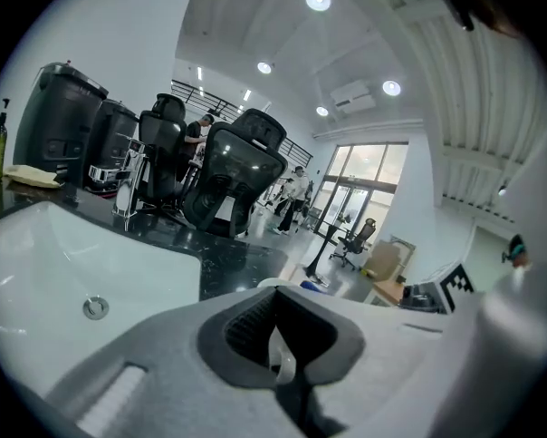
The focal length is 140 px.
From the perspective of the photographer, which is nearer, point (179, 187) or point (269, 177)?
point (269, 177)

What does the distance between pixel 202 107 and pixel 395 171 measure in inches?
264.55

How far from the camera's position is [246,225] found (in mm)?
990

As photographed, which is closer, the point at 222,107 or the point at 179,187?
the point at 179,187

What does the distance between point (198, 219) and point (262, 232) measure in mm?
1869

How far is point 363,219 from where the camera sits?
3882 millimetres

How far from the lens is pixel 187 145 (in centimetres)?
194.1

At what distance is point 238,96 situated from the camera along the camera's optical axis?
13.545ft

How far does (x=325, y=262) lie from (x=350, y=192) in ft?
10.16

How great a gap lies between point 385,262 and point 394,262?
229mm

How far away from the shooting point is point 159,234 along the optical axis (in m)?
0.26

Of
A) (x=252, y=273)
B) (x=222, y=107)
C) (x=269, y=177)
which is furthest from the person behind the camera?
(x=222, y=107)

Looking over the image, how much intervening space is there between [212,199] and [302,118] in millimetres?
6060

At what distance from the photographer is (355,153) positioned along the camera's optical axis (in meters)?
4.53

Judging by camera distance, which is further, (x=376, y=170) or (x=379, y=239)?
(x=376, y=170)

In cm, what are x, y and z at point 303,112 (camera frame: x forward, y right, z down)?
(483.3, 124.6, -445.3)

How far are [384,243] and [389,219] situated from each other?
669 mm

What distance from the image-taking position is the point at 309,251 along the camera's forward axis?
8.792 ft

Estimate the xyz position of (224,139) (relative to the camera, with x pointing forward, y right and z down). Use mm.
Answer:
(634, -257, -415)

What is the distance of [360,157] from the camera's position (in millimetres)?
4319

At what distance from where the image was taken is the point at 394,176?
10.794 ft

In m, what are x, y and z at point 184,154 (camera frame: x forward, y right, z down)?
(1.945, -1.492, -1.081)

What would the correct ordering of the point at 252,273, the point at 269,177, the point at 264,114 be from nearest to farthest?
the point at 252,273, the point at 264,114, the point at 269,177
